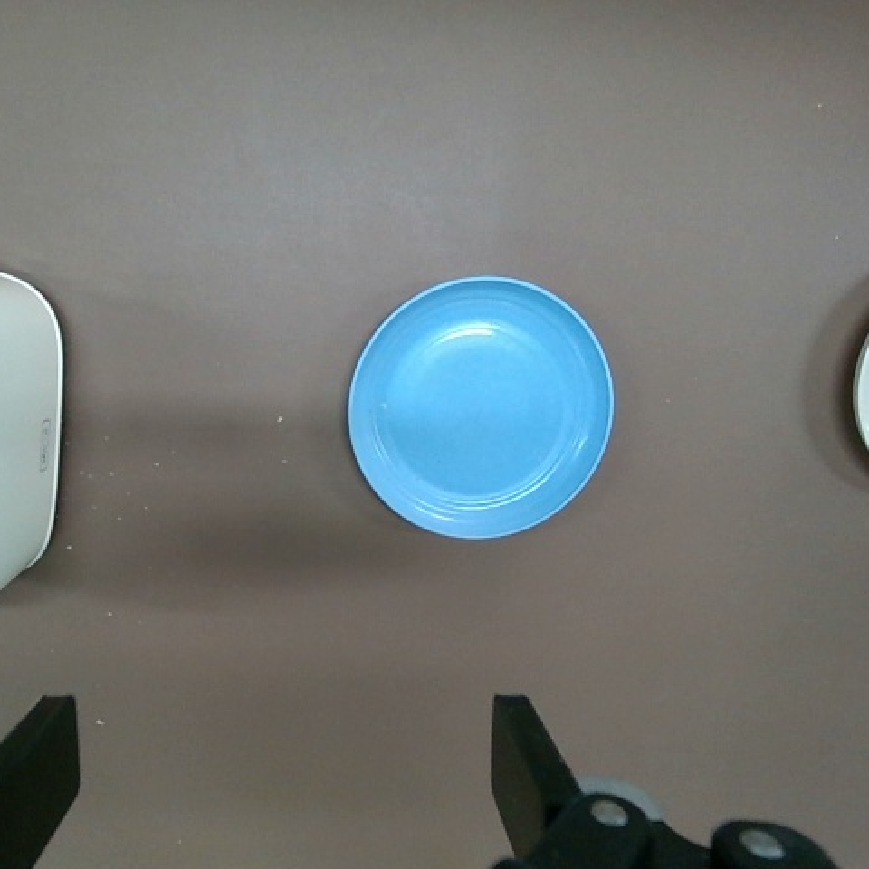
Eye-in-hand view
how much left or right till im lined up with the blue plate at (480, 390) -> right: 123 mm
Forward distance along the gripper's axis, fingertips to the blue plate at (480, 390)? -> 381 mm
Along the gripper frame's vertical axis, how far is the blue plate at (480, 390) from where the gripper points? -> up: 69 mm
